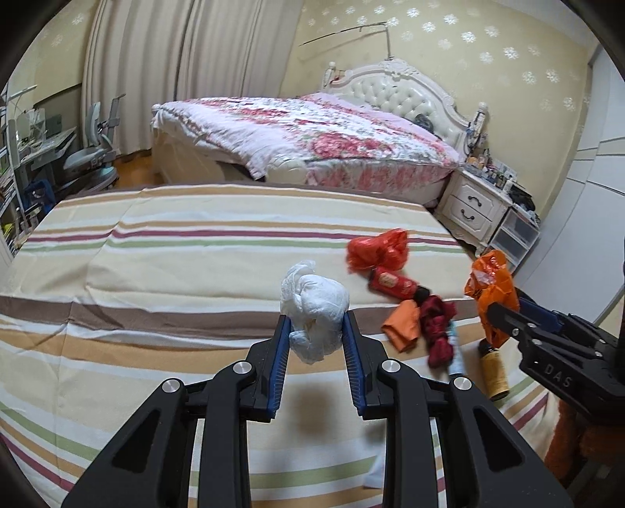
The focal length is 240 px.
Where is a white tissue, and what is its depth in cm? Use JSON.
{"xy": [315, 302], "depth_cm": 11.0}
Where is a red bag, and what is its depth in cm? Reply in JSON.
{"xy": [387, 251], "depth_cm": 26.7}
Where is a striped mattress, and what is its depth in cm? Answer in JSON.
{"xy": [127, 292], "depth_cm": 18.1}
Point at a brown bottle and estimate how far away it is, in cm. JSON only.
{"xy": [493, 372], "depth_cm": 17.3}
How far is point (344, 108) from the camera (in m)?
1.88
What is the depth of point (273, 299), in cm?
21.9
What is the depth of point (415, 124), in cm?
158.3
